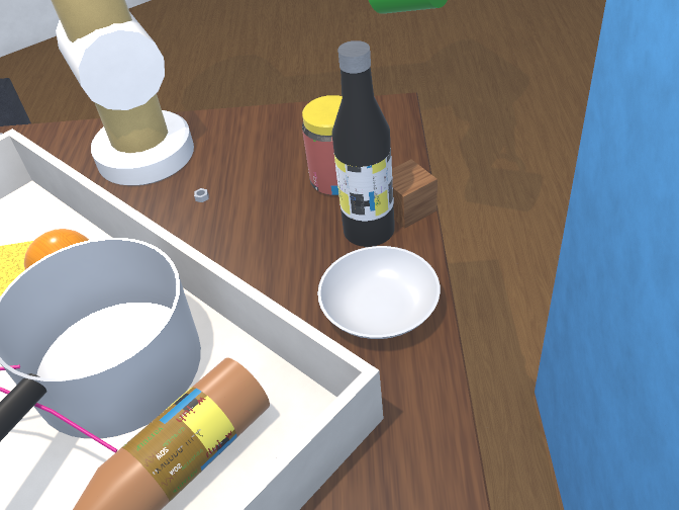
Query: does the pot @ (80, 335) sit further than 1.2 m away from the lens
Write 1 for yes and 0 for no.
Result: 0
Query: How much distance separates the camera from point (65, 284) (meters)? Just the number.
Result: 0.724
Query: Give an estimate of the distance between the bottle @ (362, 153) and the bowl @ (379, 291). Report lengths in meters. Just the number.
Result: 0.148
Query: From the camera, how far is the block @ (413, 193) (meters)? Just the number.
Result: 0.795
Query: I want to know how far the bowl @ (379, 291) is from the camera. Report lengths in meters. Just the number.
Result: 0.751
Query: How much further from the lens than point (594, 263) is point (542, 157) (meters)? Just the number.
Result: 1.099
